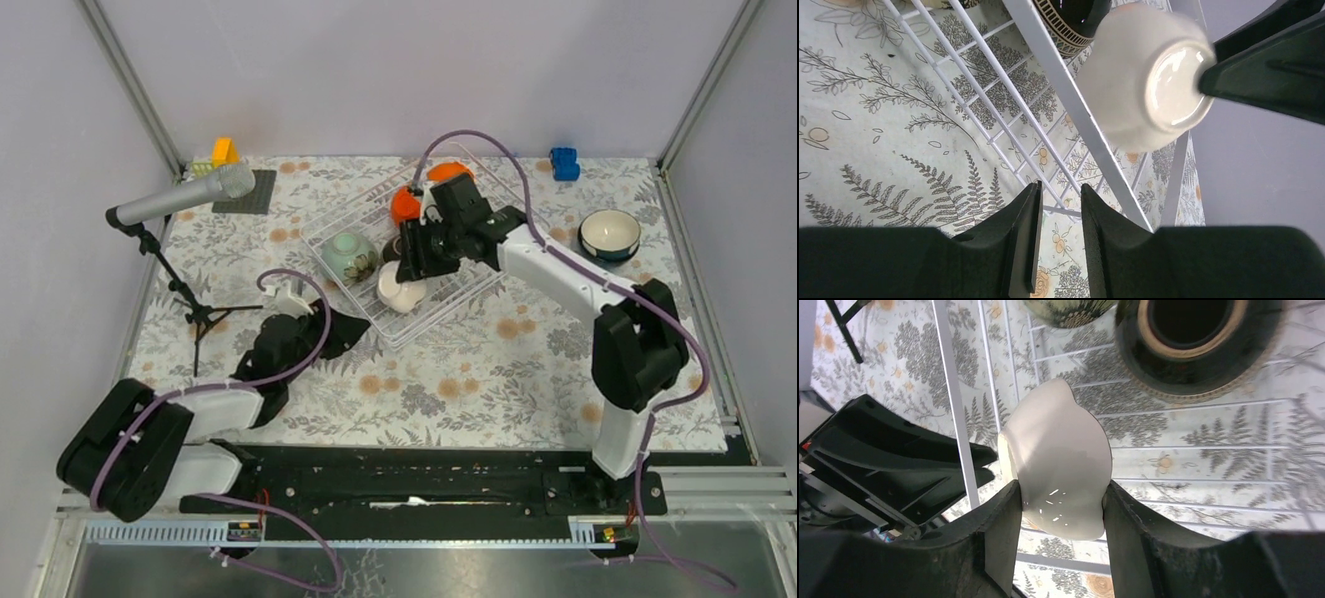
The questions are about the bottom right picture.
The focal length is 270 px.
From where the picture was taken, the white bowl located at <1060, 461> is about 134 millimetres away.
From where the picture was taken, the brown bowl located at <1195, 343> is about 150 millimetres away.
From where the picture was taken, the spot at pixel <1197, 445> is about 238 millimetres away.
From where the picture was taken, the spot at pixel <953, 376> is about 197 millimetres away.
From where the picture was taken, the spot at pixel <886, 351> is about 389 millimetres away.
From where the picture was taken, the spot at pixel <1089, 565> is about 317 millimetres away.
